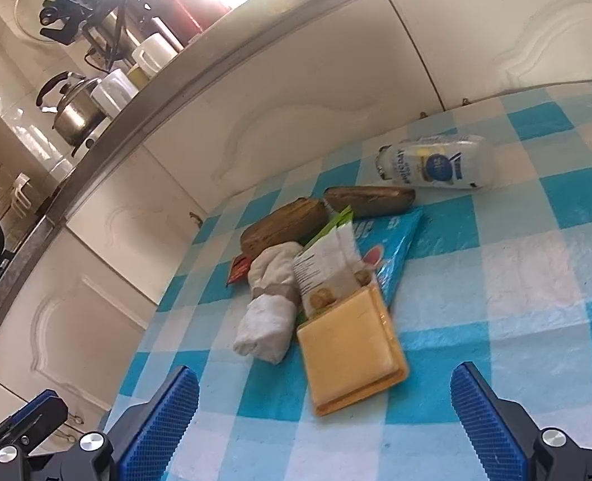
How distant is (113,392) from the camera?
2.361 feet

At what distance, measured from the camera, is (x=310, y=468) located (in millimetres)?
159

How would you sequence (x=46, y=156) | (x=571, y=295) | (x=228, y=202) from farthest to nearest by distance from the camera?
1. (x=46, y=156)
2. (x=228, y=202)
3. (x=571, y=295)

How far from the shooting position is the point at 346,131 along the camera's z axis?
40.8 centimetres

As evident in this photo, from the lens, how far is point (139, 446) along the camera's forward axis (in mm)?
70

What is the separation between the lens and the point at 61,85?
743 millimetres

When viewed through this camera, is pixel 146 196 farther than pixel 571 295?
Yes

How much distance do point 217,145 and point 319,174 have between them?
6.47 inches

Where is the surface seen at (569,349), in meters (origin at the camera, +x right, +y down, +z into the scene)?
(0.132, 0.050, 0.122)

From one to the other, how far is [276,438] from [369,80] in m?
0.36

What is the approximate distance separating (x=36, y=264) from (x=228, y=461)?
0.74 m

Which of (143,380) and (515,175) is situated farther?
(143,380)

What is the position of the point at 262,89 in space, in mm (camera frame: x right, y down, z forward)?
(-44, -185, 391)

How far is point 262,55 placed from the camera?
35.6 centimetres

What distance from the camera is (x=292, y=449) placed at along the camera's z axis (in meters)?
0.17

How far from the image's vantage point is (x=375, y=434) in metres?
0.15

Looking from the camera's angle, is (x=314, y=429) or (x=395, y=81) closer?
(x=314, y=429)

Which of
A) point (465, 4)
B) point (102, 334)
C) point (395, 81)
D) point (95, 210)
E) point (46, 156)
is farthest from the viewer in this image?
point (46, 156)

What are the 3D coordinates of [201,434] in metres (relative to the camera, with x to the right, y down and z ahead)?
(-0.074, 0.142, 0.221)

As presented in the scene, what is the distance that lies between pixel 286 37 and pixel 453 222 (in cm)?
26.8

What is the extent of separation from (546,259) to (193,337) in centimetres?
30.4

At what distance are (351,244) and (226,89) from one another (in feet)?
0.96

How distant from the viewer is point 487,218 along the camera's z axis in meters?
0.21
